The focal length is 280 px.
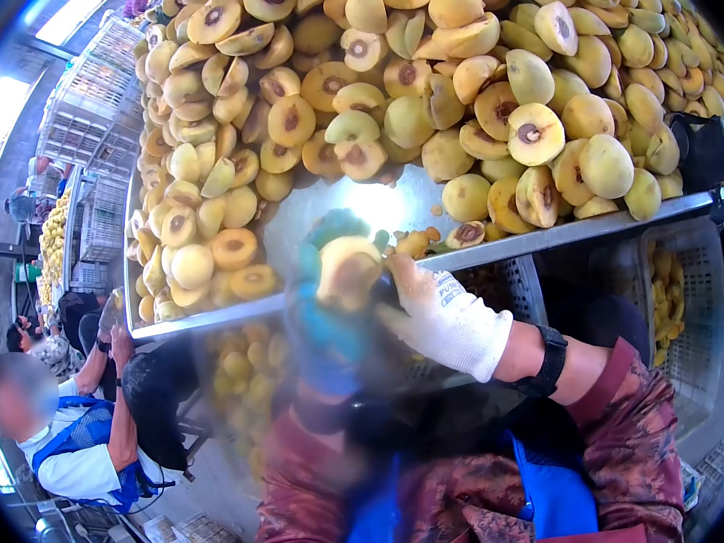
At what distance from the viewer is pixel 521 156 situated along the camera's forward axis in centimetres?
22.4

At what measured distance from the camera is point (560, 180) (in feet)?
0.69

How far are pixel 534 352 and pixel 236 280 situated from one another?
1.179 ft

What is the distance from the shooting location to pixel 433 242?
327 millimetres

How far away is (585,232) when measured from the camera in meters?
0.23

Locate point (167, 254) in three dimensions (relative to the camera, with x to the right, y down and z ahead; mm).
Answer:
(-299, -28, 352)

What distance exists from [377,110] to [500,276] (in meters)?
0.49

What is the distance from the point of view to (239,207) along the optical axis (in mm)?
375

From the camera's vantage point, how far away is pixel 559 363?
177mm

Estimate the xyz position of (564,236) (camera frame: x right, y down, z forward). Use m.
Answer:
(0.212, -0.038, 0.234)

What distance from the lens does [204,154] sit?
32.6cm

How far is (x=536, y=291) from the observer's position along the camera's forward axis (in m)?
0.39

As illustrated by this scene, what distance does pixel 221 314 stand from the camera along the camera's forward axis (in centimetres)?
37.2

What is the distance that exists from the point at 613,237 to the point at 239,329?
3.083 ft

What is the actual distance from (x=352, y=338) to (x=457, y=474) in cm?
17.0

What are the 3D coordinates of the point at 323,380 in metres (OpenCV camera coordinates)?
(-0.033, 0.095, 0.228)
